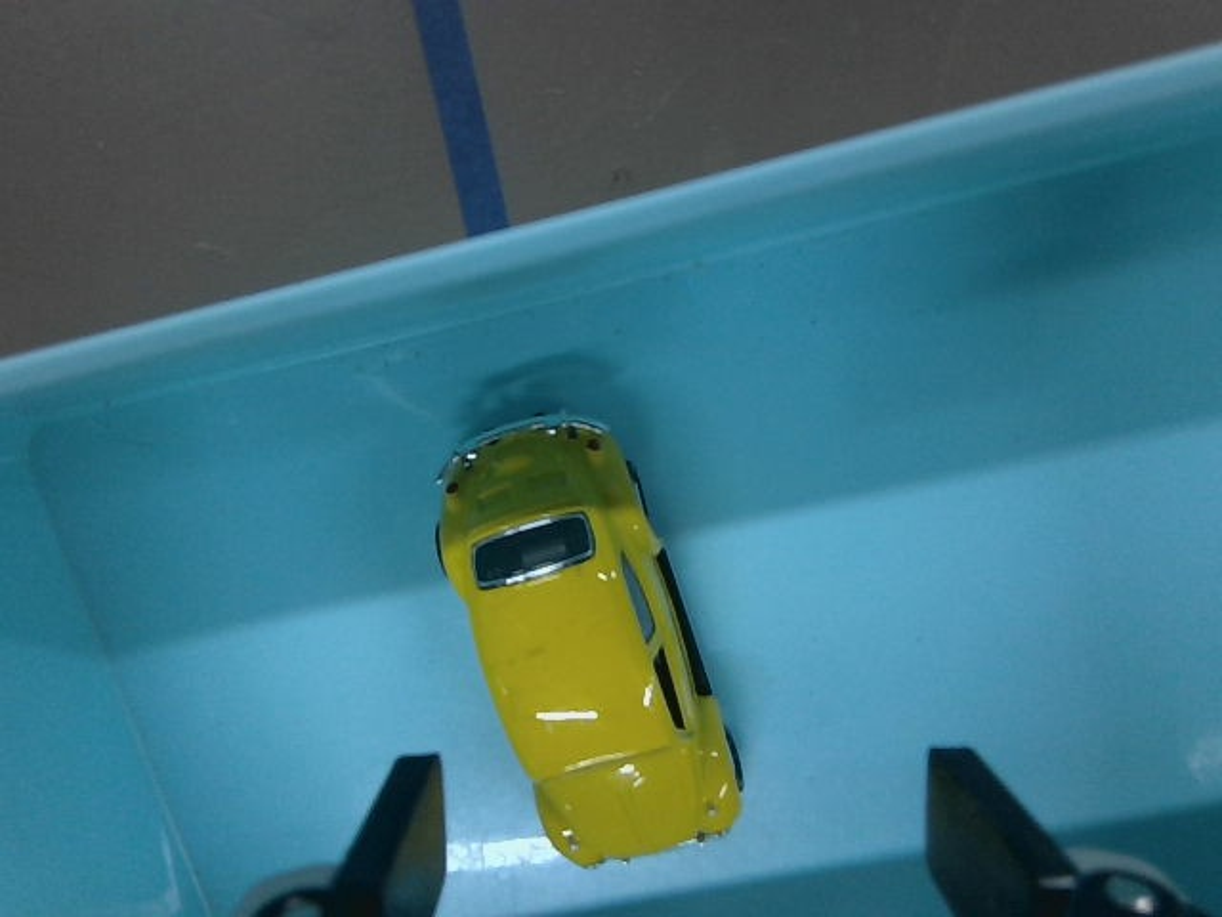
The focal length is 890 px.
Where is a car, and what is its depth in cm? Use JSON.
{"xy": [548, 545], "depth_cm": 17.9}
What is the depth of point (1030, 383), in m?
0.197
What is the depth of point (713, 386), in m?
0.201
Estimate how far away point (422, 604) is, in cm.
22.0
